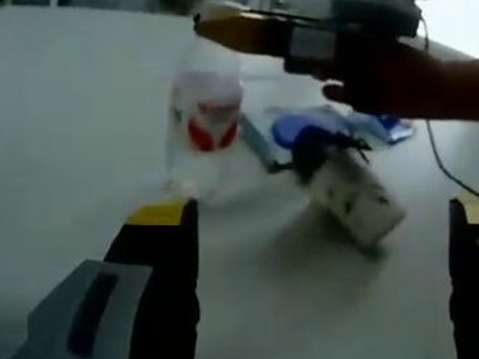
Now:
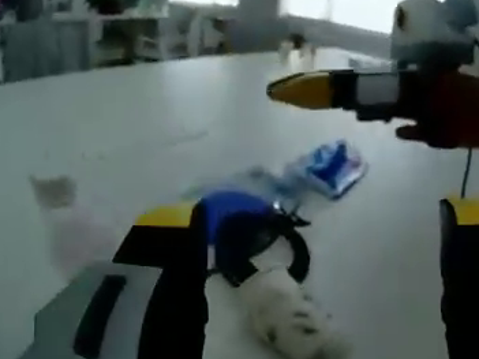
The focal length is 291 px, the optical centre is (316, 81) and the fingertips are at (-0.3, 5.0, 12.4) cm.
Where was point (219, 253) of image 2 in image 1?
[294, 153]
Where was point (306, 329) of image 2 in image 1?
[380, 198]
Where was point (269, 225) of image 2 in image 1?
[339, 142]
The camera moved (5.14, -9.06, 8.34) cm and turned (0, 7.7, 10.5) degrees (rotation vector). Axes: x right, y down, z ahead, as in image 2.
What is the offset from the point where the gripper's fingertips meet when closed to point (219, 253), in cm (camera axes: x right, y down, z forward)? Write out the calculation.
Match in image 1: (294, 153)
Lens distortion: too large to triangulate
Depth ≈ 26.1 cm
Right of the camera ≈ -10.5 cm
Down from the camera ≈ 18.6 cm
From the fingertips = (right, down, depth) - fingertips = (-10.5, 18.6, 26.1) - (-0.3, 5.0, 12.4) = (-10.2, 13.6, 13.7) cm
Between the fingers? no
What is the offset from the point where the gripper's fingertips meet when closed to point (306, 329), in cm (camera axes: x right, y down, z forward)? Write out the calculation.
Match in image 1: (380, 198)
Lens distortion: too large to triangulate
Depth ≈ 15.8 cm
Right of the camera ≈ -0.8 cm
Down from the camera ≈ 18.6 cm
From the fingertips = (right, down, depth) - fingertips = (-0.8, 18.6, 15.8) - (-0.3, 5.0, 12.4) = (-0.5, 13.6, 3.4) cm
Between the fingers? no
